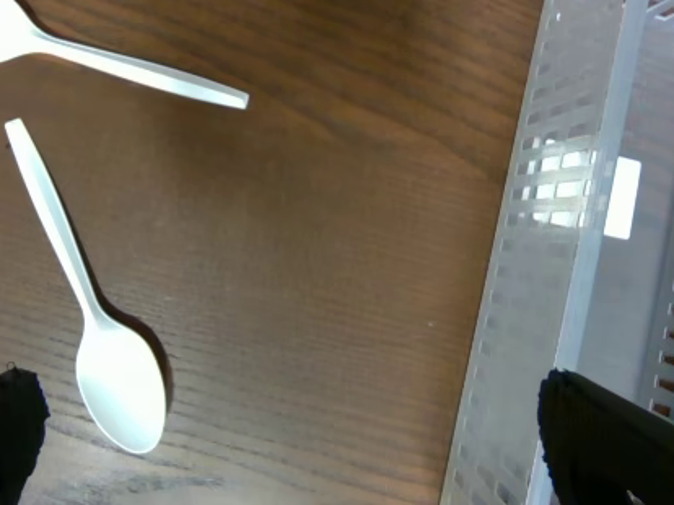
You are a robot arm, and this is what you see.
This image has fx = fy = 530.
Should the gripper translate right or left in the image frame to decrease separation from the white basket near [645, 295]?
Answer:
right
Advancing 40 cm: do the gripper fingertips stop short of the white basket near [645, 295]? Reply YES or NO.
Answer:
NO
